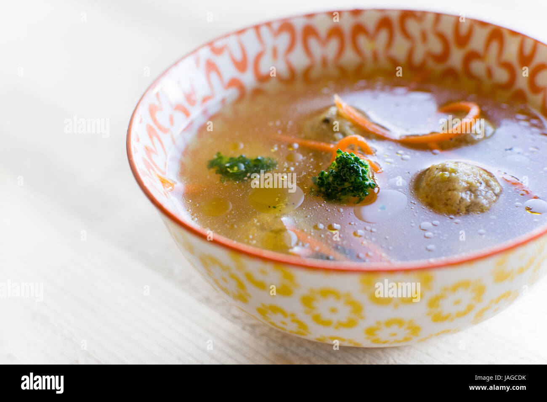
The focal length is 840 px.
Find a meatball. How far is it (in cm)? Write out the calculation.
Pixel: (458, 188)
Endpoints: (415, 183), (500, 191)
Span in the image = √((500 - 415)² + (191 - 183)²) = 85 px
Actual span ≈ 2.6 cm
Depth = focal length × actual span / span in the image = 840 × 2.6 / 85 = 25.7 cm
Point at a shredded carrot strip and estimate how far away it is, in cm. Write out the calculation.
Pixel: (452, 132)
Endpoints: (399, 141), (479, 108)
Span in the image = √((479 - 399)² + (141 - 108)²) = 87 px
Actual span ≈ 3.0 cm
Depth = focal length × actual span / span in the image = 840 × 3.0 / 87 = 29.0 cm
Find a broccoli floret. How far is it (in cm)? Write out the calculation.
Pixel: (240, 166)
Endpoints: (207, 167), (277, 165)
Span in the image = √((277 - 207)² + (167 - 165)²) = 70 px
Actual span ≈ 2.3 cm
Depth = focal length × actual span / span in the image = 840 × 2.3 / 70 = 27.6 cm
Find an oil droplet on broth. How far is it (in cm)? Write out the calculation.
Pixel: (275, 199)
Endpoints: (249, 200), (304, 198)
Span in the image = √((304 - 249)² + (200 - 198)²) = 55 px
Actual span ≈ 1.7 cm
Depth = focal length × actual span / span in the image = 840 × 1.7 / 55 = 26.0 cm
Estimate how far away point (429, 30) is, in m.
0.323
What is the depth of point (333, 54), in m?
0.334
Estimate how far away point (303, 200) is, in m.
0.266
